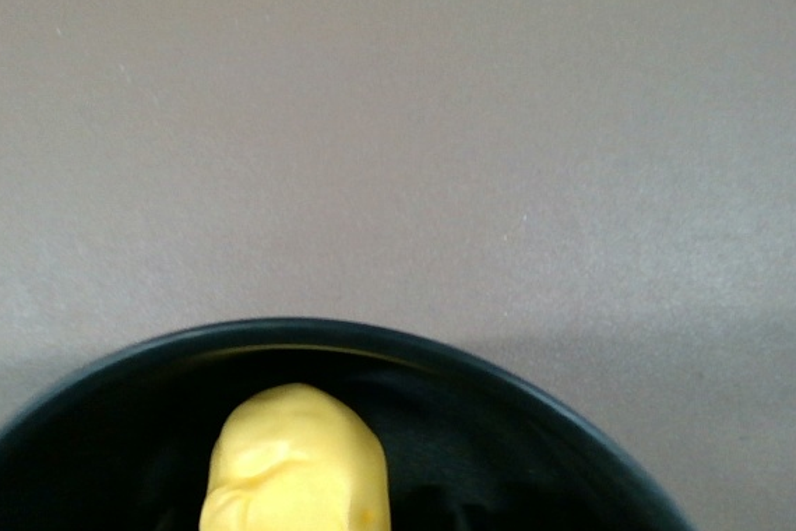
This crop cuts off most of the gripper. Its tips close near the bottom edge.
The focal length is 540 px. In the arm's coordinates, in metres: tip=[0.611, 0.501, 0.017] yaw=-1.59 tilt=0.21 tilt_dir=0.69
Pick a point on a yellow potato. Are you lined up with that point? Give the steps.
Yellow potato: pixel (296, 509)
Going straight down, the gripper lands at: (318, 520)
Offset right in the image ≈ 0.005 m (as if seen from straight overhead; perspective puts the point's pixel left of the landing spot)
Offset up in the image ≈ 0.017 m
Image right, in the arm's axes = (cos(yaw), sin(yaw)) = (cos(-1.59), sin(-1.59)) = (-0.019, -1.000)
Image up, in the arm's axes = (-sin(yaw), cos(yaw)) = (1.000, -0.019)
Move = offset right · image right + offset up · image up = 0.005 · (-0.019, -1.000) + 0.017 · (1.000, -0.019) = (0.017, -0.005) m
Goal = tip + move = (0.611, 0.501) + (0.017, -0.005) = (0.628, 0.496) m
Length of the move = √(0.017² + (-0.005)²) = 0.018 m
Lined up (within 0.02 m)? 0.018 < 0.02, so yes
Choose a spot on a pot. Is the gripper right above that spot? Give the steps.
Pot: pixel (56, 461)
Going straight down, the gripper lands at: (318, 520)
Offset right in the image ≈ -0.053 m
Offset up in the image ≈ 0.027 m
Image right, in the arm's axes = (cos(yaw), sin(yaw)) = (cos(-1.59), sin(-1.59)) = (-0.019, -1.000)
Image up, in the arm's axes = (-sin(yaw), cos(yaw)) = (1.000, -0.019)
Move = offset right · image right + offset up · image up = -0.053 · (-0.019, -1.000) + 0.027 · (1.000, -0.019) = (0.028, 0.052) m
Goal = tip + move = (0.611, 0.501) + (0.028, 0.052) = (0.639, 0.553) m
Length of the move = √(0.028² + 0.052²) = 0.059 m
Lined up (within 0.02 m)? 0.059 ≥ 0.02, so no
